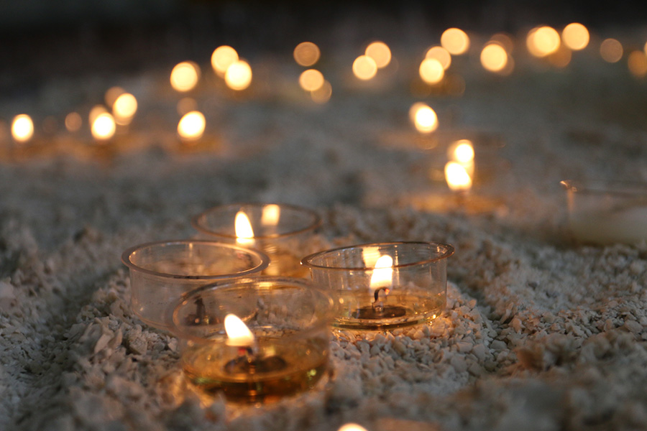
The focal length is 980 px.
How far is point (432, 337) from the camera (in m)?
0.343
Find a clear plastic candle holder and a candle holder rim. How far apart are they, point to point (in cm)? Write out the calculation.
Clear plastic candle holder: at (265, 342), depth ~ 32.0 cm
Candle holder rim: at (249, 281), depth ~ 33.6 cm
Gap in the image plane ~ 2.0 cm
Depth gap = 33.6 - 32.0 = 1.6 cm
Distance = sqrt(gap in the image plane**2 + depth gap**2) = sqrt(2.0**2 + 1.6**2) = 2.6 cm
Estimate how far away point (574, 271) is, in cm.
40.0
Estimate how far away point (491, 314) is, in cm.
36.5
